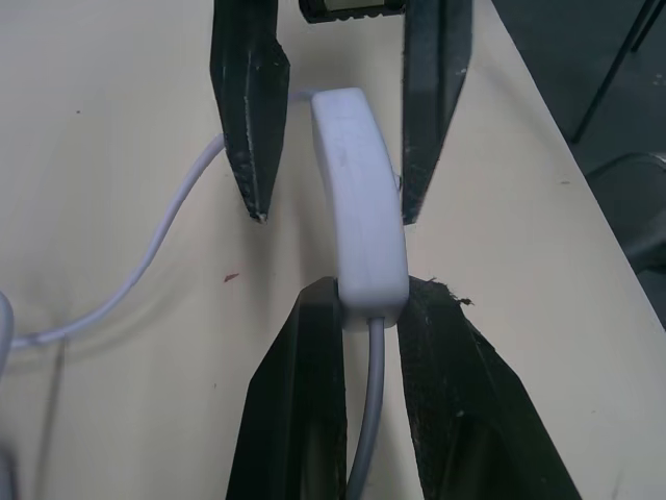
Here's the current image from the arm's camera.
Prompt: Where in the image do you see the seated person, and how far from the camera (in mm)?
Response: No seated person visible

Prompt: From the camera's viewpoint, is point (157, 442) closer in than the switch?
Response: No

